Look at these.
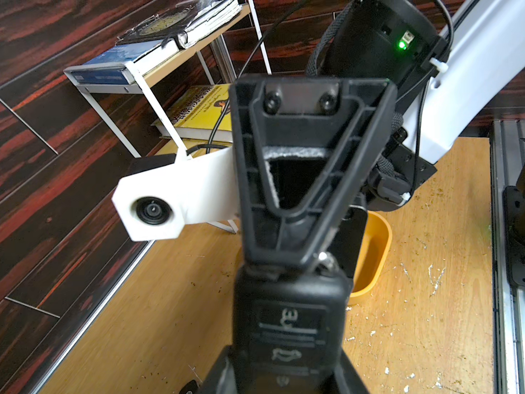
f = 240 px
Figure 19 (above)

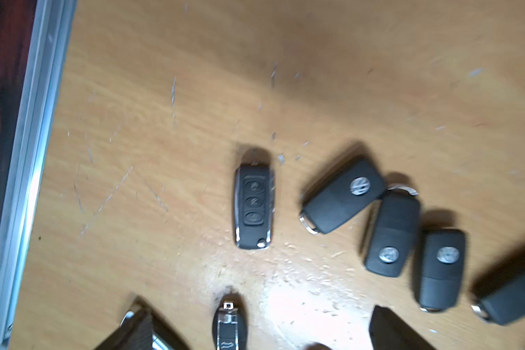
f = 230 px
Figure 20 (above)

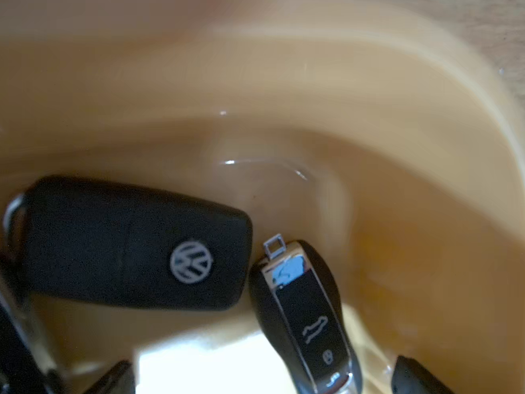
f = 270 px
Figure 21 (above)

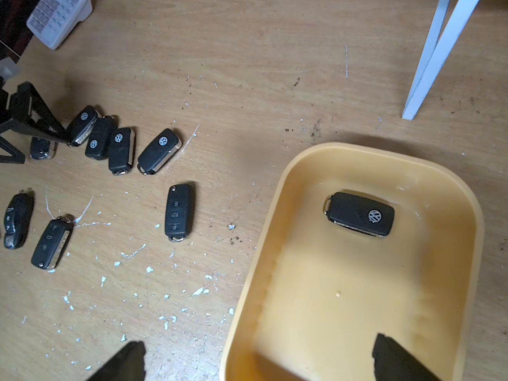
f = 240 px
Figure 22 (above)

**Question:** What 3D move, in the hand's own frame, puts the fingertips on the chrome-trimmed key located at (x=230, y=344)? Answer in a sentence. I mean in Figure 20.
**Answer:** You'd move 2 cm left, 12 cm down and 6 cm forward.

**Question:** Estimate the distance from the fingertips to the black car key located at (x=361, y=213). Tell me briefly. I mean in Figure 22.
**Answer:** Around 20 cm to the black car key located at (x=361, y=213).

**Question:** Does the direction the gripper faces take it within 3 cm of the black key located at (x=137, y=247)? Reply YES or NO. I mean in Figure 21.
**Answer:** NO

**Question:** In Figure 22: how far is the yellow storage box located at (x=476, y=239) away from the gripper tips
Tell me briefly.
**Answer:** About 20 cm straight-line.

